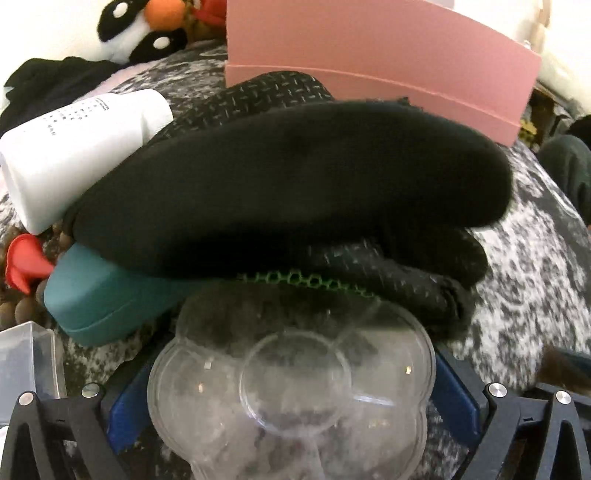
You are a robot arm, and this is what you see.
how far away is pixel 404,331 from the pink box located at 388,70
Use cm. Roughly 23.8 cm in a straight line.
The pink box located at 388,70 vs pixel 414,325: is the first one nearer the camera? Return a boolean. False
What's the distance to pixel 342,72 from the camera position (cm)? About 19.4 cm from the camera.
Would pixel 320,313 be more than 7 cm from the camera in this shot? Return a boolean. True
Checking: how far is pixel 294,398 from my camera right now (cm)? Close to 8.5 cm.
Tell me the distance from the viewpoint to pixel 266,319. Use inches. Around 3.9 in.
